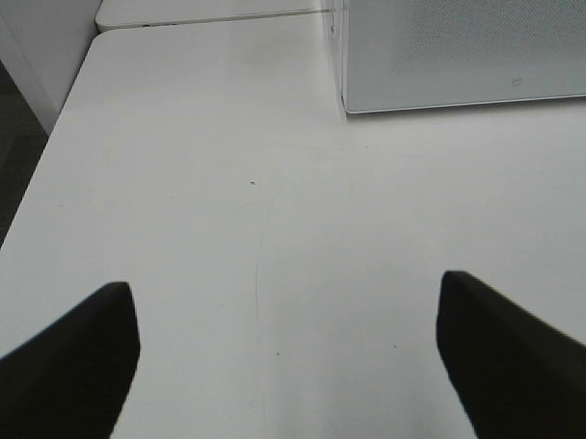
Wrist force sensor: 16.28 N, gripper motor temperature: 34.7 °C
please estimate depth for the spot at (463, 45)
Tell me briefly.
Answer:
Roughly 18.2 in from the viewpoint.
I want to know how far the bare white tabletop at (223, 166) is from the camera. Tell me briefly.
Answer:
Approximately 20.5 in.
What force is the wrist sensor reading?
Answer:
16.28 N
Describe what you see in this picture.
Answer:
A mostly bare white surface with a few tiny dark specks, a grey panel or box-like object at the upper right, and two dark, blurry gripper fingers at the bottom corners.
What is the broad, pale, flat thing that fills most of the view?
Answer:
A white tabletop
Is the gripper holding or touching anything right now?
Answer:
No, the gripper is open with nothing between its fingers.
